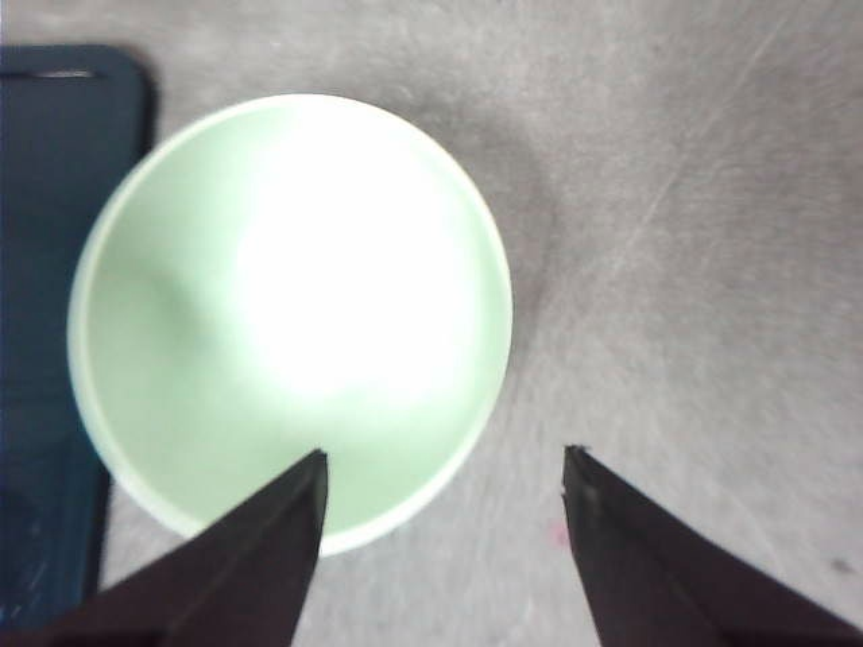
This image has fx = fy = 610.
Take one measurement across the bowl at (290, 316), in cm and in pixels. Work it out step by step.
Actual size ≈ 14.4 cm
Edges: (73, 292), (509, 350)
Apparent size = √((509 - 73)² + (350 - 292)²) = 440 px
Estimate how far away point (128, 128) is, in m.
0.253
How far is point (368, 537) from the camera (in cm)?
18.0
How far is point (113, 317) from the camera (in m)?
0.210
